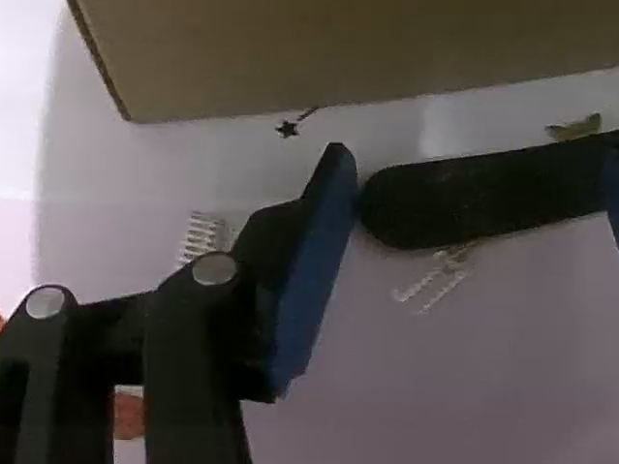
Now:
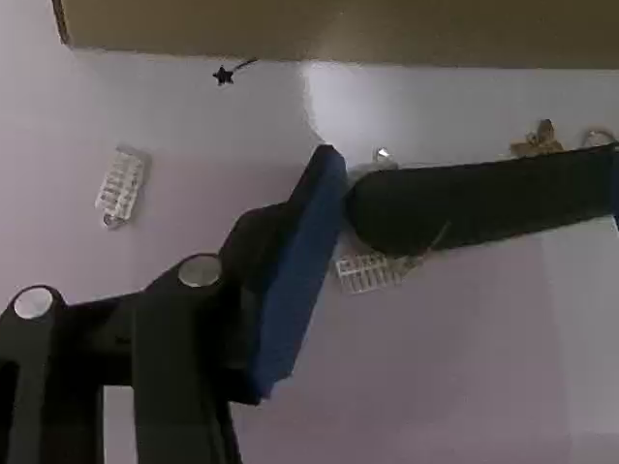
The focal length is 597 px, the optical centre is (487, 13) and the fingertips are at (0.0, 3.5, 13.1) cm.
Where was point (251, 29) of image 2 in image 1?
[302, 79]
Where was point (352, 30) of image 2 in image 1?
[404, 62]
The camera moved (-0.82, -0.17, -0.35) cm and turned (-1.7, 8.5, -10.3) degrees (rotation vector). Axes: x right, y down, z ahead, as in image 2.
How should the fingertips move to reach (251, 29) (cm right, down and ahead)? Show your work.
Match in image 1: (302, 79)
Lens distortion: too large to triangulate
Estimated depth ≈ 11.7 cm
Right of the camera ≈ -4.9 cm
Down from the camera ≈ 0.3 cm
Offset = (right, down, depth) − fingertips = (-4.9, 0.3, 11.7) − (0.0, 3.5, 13.1) = (-4.9, -3.2, -1.4) cm
Between the fingers? no
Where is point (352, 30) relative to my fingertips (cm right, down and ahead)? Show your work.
Match in image 1: (404, 62)
Lens distortion: small
Corrected for the turn = (404, 62) rotated by (1.7, -8.5, 10.3) degrees = (306, 21)
Parallax in x = 306 − 352 = -46 px
Pixels from centre = 306 − 487 = -181 px
Depth = (focal length × move right − pixels from centre × move ahead) ÷ parallax = (597 × (-0.82) − (-181) × (-0.35)) ÷ (-46) = (-489.54 − 63.35) ÷ (-46) = -552.89 ÷ (-46) = 12.0 cm
Right of the camera = (x − centre x) × depth ÷ focal length = (352 − 487) × 12.0 ÷ 597 = -2.7 cm
Down from the camera = (y − centre y) × depth ÷ focal length = (30 − 13) × 12.0 ÷ 597 = 0.3 cm
Offset = (right, down, depth) − fingertips = (-2.7, 0.3, 12.0) − (0.0, 3.5, 13.1) = (-2.7, -3.2, -1.1) cm
Between the fingers? no
